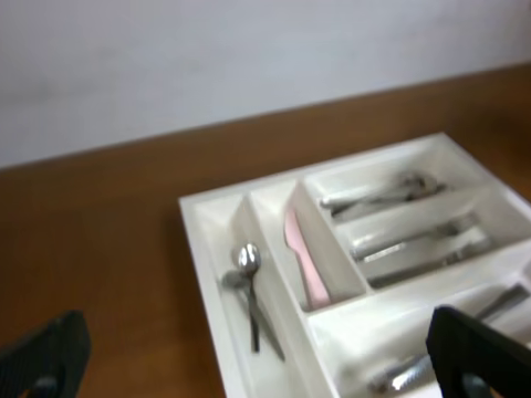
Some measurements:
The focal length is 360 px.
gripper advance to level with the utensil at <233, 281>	29 centimetres
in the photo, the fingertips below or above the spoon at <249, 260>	below
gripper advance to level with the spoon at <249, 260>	31 centimetres
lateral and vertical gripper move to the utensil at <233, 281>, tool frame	3 centimetres to the left, 22 centimetres down
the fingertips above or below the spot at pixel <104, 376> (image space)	above
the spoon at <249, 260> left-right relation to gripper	left
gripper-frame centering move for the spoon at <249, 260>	2 centimetres to the left, 20 centimetres down
